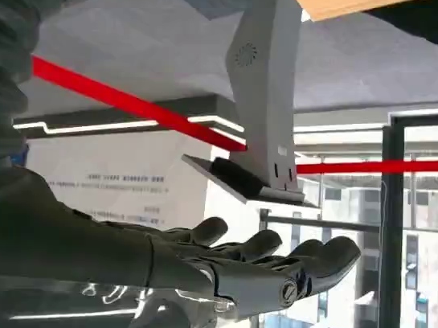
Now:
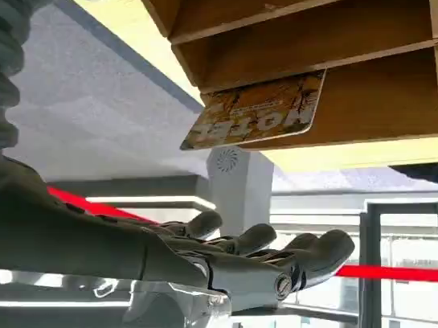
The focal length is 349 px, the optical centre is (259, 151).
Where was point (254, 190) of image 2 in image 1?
[277, 91]
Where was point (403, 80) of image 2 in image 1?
out of view
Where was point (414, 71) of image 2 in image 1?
out of view
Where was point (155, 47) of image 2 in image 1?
out of view
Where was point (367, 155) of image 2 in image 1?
out of view
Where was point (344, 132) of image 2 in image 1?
out of view
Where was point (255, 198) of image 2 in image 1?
[278, 95]
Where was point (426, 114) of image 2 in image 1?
out of view
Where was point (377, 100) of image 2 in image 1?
out of view
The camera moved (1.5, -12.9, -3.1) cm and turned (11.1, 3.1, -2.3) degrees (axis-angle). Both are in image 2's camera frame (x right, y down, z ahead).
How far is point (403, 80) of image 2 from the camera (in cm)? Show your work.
Match in image 1: out of view, so can't triangulate
Estimated depth ≈ 14.8 cm
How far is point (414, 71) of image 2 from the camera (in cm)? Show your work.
Match in image 1: out of view, so can't triangulate
Estimated depth ≈ 14.7 cm
